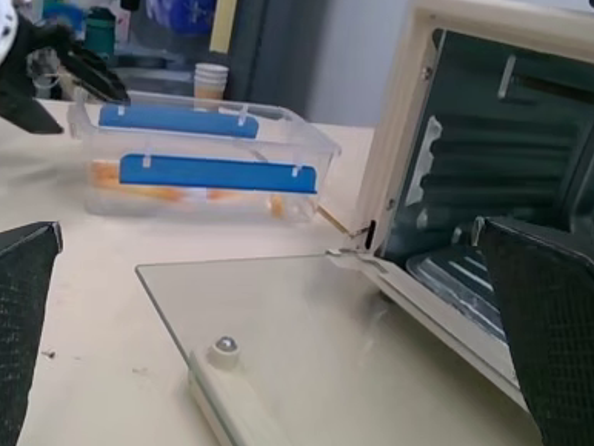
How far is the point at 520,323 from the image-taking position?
9.2 centimetres

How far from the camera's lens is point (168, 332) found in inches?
13.01

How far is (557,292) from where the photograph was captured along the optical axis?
0.081m

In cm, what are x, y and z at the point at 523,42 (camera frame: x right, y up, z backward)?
(10.4, 8.3, -28.4)

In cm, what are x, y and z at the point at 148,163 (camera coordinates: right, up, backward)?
(-10.0, 4.0, -39.9)

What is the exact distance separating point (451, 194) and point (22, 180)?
0.322 m

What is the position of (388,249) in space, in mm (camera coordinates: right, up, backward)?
(55, -16, -377)

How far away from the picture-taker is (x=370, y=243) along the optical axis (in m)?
0.372

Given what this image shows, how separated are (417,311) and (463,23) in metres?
0.148

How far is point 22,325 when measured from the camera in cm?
8.3

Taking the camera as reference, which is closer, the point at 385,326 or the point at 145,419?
the point at 145,419

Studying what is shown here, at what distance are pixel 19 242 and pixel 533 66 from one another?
35.3cm

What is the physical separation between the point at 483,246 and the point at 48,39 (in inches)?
15.46

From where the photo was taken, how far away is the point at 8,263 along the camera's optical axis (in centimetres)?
7.9

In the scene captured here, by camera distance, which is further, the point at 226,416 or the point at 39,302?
the point at 226,416

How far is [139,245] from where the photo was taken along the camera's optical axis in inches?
16.62

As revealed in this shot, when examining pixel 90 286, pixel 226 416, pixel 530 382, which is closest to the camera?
pixel 530 382

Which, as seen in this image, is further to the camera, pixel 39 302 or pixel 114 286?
pixel 114 286

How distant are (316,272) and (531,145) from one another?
171 mm

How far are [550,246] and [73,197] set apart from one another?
0.428 meters

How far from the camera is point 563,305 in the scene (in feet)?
0.263

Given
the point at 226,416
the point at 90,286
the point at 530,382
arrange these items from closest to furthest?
1. the point at 530,382
2. the point at 226,416
3. the point at 90,286

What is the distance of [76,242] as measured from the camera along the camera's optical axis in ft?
1.335
